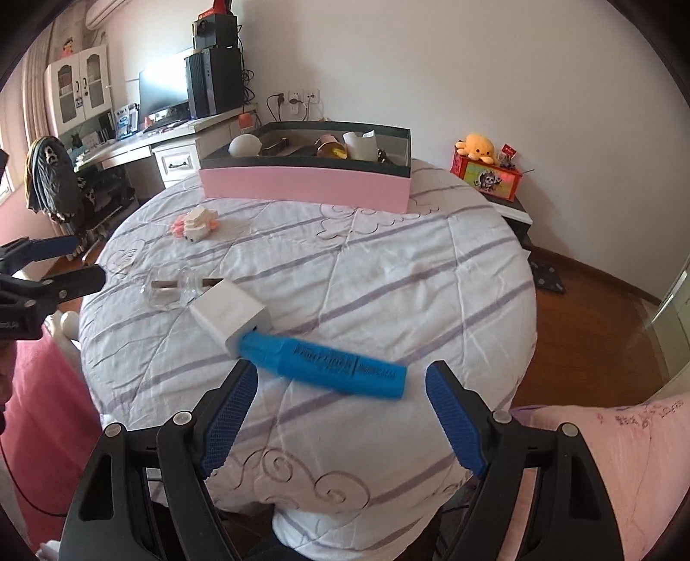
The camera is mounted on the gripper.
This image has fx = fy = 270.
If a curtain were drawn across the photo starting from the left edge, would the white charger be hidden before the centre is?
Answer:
Yes
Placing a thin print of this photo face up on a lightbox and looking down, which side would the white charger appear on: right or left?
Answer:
Left
